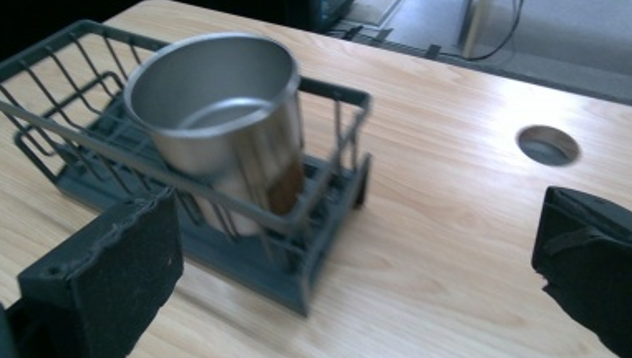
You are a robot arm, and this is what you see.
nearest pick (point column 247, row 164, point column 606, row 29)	point column 247, row 164
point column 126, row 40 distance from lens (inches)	10
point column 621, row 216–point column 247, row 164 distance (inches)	5
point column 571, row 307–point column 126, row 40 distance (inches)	11
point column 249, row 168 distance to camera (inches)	6
